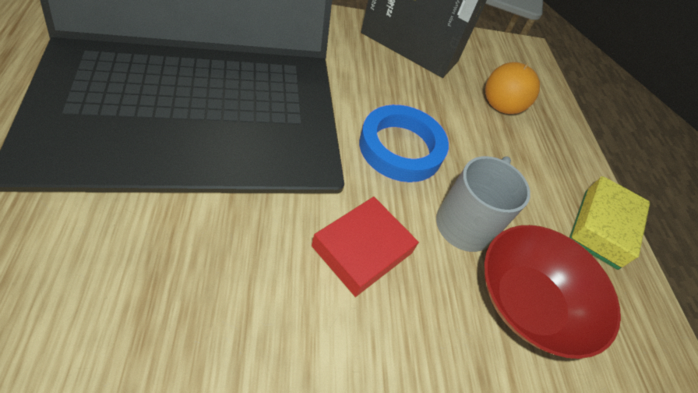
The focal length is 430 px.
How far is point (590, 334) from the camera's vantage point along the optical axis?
0.422 metres

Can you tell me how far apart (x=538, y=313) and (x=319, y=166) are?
284mm

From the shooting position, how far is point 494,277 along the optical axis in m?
0.451

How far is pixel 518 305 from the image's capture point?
1.463 ft

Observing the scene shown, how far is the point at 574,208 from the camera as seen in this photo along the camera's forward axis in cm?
54.9

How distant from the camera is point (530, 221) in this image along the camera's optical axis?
0.523 meters

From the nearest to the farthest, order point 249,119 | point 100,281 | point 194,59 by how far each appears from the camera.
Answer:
point 100,281 < point 249,119 < point 194,59

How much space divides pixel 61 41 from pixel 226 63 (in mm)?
201

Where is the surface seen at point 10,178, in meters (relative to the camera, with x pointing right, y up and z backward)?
(-0.328, 0.017, -0.414)

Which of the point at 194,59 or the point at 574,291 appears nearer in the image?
the point at 574,291

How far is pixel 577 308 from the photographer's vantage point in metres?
0.450

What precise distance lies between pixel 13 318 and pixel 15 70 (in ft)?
1.050

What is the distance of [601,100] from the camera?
7.656 ft

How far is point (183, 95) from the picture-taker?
52.0cm

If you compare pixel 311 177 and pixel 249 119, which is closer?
pixel 311 177

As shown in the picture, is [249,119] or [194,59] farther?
[194,59]

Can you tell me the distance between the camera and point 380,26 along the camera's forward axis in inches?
26.07

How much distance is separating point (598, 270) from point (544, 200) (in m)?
0.122

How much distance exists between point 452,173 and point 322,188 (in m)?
0.175

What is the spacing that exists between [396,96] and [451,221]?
0.764ft

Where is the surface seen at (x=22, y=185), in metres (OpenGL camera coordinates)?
(-0.316, 0.011, -0.414)

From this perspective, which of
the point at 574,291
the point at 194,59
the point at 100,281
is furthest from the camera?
the point at 194,59

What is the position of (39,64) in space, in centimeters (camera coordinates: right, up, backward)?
(-36.8, 15.7, -50.8)
